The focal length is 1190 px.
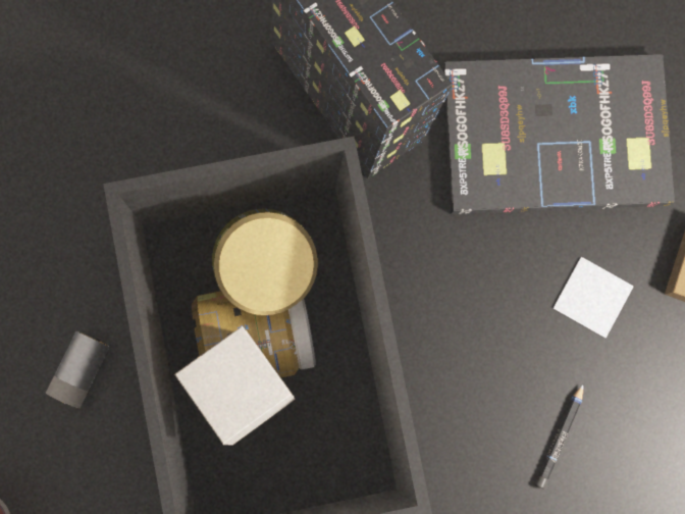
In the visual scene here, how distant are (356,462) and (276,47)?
391mm

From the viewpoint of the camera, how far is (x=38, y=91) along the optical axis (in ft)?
3.613

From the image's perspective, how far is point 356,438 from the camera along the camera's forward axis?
3.526ft

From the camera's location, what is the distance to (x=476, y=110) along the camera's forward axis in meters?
1.100

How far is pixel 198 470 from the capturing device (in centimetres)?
106.4

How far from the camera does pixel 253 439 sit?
1.070 m

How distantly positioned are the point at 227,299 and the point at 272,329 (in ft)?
0.161

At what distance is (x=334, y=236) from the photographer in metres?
1.096

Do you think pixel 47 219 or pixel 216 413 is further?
pixel 47 219

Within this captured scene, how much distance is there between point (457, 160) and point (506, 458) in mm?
275

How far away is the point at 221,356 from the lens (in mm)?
923

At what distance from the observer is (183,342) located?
1.077 meters

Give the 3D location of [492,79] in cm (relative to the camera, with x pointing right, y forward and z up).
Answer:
(13.9, 110.4, 16.5)

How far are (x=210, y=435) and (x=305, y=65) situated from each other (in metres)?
0.341

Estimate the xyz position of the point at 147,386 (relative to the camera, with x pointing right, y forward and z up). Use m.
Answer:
(-0.149, 0.906, -0.099)

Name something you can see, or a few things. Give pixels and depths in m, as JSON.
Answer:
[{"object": "battery", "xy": [77, 369], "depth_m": 1.040}, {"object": "tile", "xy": [592, 297], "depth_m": 1.101}, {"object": "box", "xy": [234, 387], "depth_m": 0.919}]

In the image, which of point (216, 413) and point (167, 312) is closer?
point (216, 413)
